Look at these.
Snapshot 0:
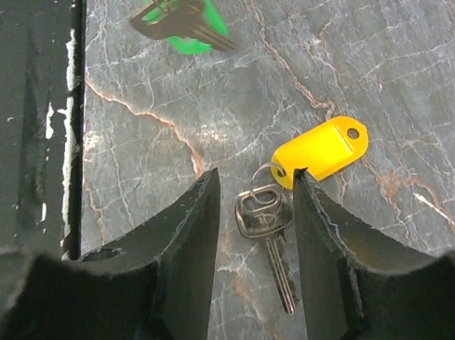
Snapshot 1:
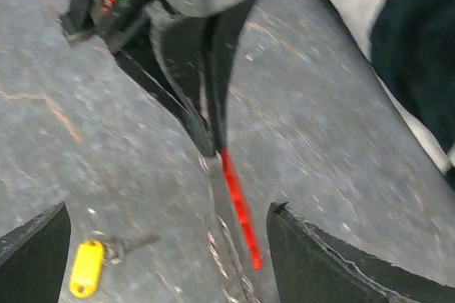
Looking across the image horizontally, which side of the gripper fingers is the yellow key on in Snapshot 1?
left
